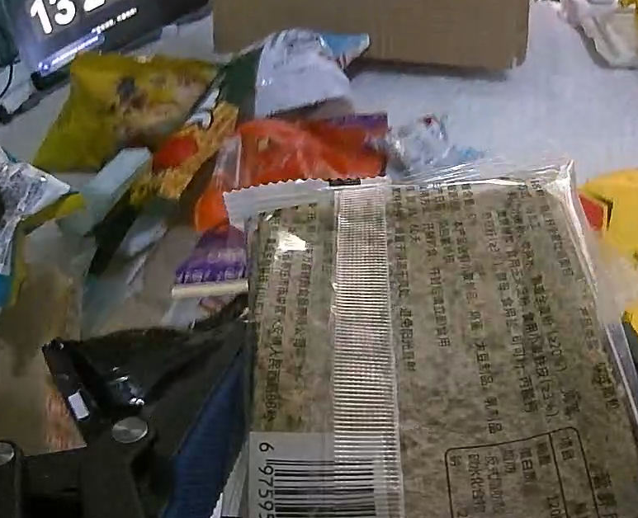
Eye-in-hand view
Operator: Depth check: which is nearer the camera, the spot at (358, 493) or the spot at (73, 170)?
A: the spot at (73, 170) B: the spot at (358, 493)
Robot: B: the spot at (358, 493)
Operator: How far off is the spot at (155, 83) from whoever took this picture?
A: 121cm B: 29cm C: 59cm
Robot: B: 29cm
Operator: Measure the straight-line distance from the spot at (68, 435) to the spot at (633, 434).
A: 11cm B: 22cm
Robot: B: 22cm
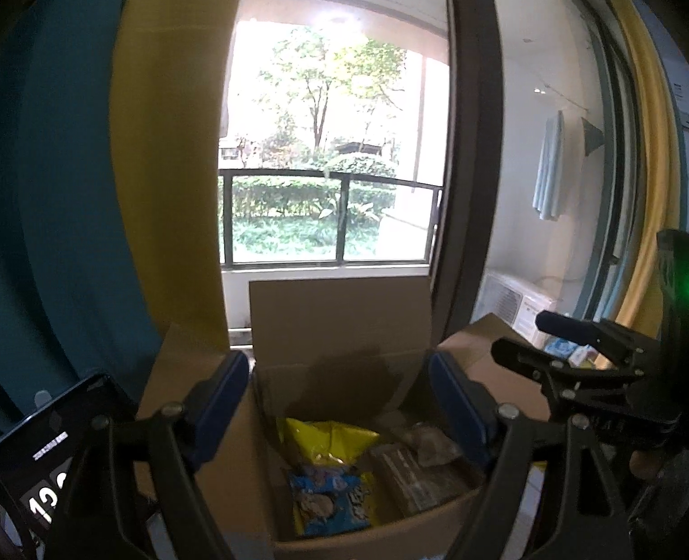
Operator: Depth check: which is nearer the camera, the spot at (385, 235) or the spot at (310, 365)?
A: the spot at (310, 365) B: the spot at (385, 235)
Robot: A: the spot at (310, 365)
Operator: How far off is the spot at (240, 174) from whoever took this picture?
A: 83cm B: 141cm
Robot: B: 141cm
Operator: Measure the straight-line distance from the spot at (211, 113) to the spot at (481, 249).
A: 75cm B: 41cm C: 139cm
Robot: B: 41cm
